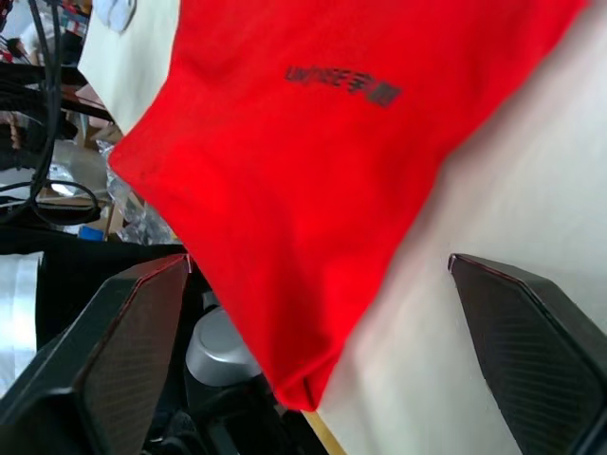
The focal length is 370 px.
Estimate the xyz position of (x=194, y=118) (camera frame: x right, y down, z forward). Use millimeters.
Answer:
(-52, -51, 176)

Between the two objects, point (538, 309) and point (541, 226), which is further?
point (541, 226)

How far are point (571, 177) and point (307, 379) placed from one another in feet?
0.300

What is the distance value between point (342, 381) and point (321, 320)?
0.073 feet

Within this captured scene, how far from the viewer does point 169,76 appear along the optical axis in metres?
0.209

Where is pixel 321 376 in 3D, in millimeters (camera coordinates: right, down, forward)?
(6, 48, 118)

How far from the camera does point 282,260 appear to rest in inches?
4.48

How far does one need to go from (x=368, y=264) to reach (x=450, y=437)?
49 mm

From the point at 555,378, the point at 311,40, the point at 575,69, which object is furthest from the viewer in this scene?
the point at 311,40

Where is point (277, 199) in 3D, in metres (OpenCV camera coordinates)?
(-0.009, -0.009, 0.125)

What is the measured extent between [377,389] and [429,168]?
0.067 meters

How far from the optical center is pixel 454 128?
0.102 metres

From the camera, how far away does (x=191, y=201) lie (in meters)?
0.158

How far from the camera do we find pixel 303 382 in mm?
116

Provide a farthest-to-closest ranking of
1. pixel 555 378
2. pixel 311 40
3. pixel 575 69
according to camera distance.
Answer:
pixel 311 40 → pixel 575 69 → pixel 555 378

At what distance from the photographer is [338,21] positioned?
0.432ft

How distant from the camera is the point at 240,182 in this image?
0.477 feet

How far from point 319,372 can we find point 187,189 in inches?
3.70

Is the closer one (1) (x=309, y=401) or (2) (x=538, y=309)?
(2) (x=538, y=309)

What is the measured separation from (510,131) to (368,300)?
6.0 centimetres

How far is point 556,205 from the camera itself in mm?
89

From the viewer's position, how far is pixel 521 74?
3.63 inches
